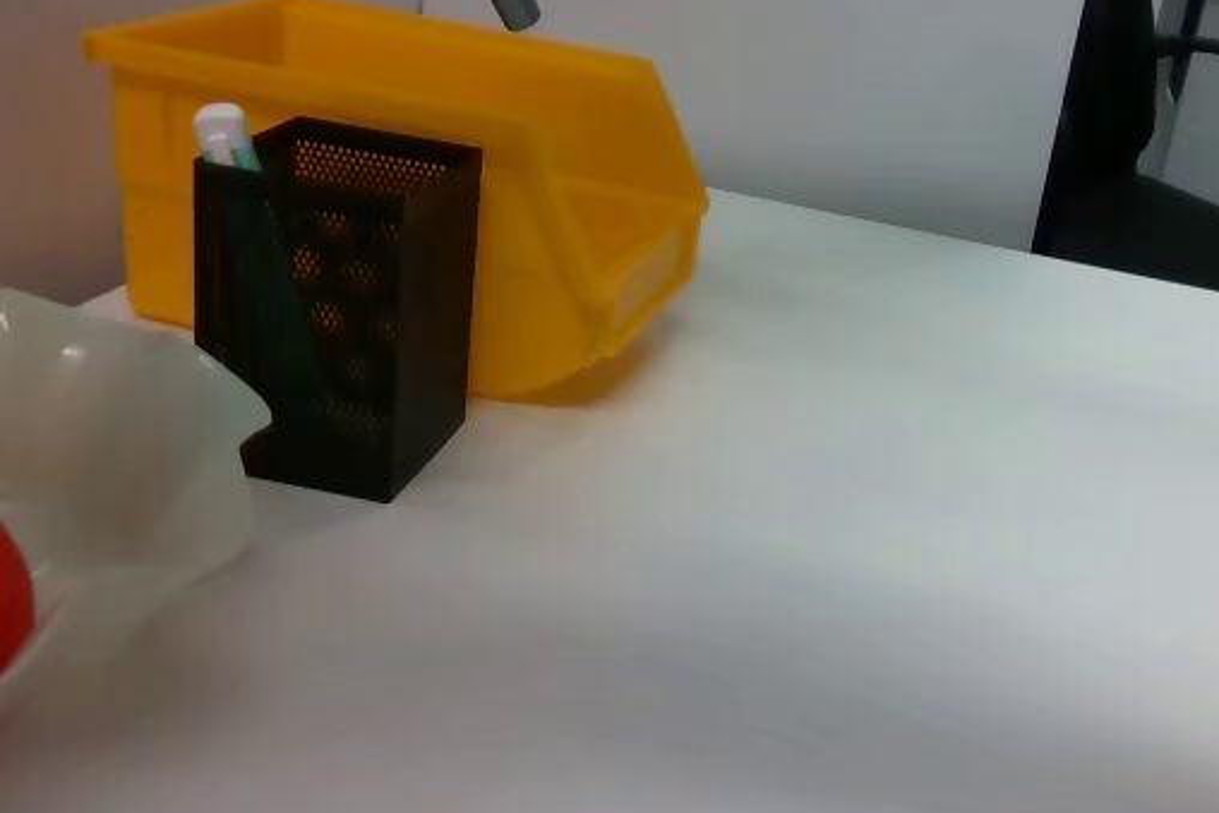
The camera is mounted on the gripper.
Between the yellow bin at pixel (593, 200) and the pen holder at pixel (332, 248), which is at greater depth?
the yellow bin
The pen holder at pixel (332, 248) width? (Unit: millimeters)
96 mm
